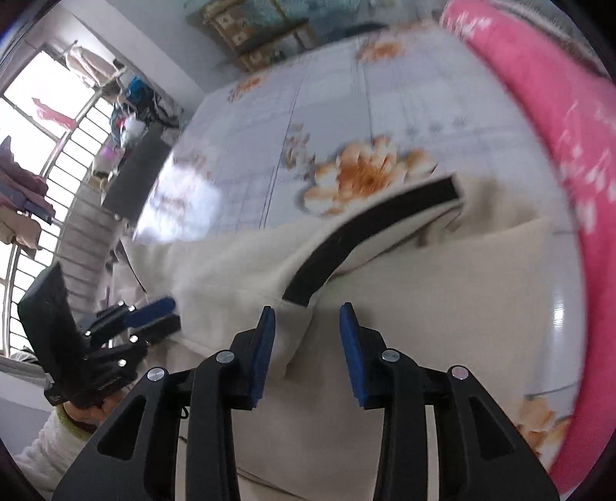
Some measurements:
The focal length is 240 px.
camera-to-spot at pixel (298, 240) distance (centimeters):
16.4
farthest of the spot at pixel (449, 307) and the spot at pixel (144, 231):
spot at pixel (144, 231)
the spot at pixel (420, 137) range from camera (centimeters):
17.4
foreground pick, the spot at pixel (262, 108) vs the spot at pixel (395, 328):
spot at pixel (395, 328)
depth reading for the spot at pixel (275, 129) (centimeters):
27.2
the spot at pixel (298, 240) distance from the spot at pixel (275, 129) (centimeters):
18.8
